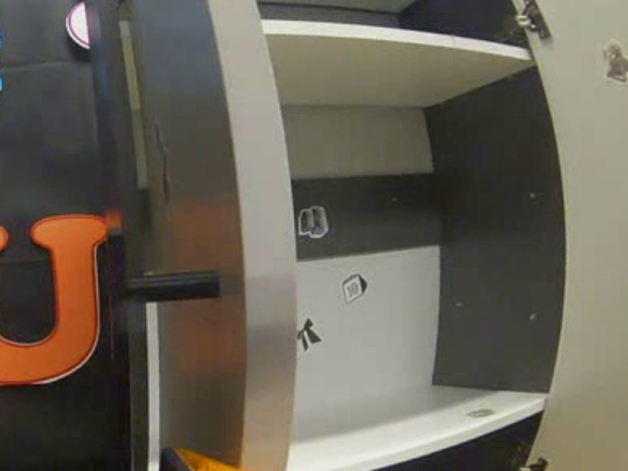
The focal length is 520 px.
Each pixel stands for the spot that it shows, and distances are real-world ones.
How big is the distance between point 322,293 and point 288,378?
2.027ft

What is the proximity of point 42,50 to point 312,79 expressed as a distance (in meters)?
0.519

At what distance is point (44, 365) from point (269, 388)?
76.2cm

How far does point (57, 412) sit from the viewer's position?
0.750 meters

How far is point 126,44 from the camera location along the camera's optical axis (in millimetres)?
353

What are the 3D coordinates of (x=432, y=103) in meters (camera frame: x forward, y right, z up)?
(0.788, 0.207, 0.221)

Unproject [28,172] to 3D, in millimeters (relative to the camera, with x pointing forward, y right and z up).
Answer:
(741, -462, 122)

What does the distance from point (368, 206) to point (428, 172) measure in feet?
0.429

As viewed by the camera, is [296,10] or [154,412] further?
[296,10]

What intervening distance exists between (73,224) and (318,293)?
420 mm

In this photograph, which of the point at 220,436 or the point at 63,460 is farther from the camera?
the point at 63,460

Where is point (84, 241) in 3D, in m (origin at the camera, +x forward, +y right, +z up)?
(0.786, -0.378, -0.012)

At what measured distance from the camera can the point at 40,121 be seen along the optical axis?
0.755m

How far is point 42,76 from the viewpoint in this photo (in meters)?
0.759

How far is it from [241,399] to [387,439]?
0.476 meters

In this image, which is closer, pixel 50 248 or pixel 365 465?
pixel 365 465

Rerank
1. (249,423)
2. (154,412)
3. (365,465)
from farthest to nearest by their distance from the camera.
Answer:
1. (365,465)
2. (154,412)
3. (249,423)

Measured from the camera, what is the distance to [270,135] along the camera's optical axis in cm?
13.9

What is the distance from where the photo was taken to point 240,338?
144 millimetres

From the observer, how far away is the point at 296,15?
0.735 meters

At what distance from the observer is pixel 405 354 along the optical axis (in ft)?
2.682

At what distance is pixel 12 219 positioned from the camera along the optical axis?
72.4cm

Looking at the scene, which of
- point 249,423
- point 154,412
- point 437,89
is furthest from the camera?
point 437,89
